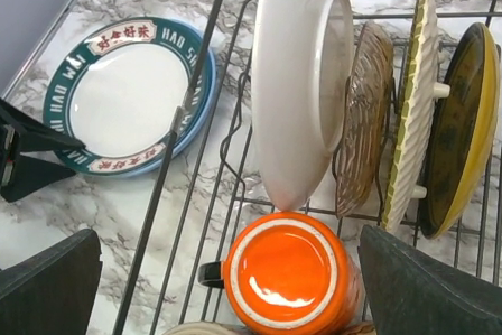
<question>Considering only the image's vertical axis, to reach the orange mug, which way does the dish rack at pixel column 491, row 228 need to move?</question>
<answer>Down.</answer>
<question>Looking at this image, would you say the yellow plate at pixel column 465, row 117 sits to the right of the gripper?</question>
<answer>Yes.</answer>
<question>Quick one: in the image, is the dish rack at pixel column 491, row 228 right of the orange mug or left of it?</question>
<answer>Right.</answer>
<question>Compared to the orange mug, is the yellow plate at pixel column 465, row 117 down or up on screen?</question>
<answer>Up.</answer>
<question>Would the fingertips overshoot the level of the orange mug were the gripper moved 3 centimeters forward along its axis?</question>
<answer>No.</answer>
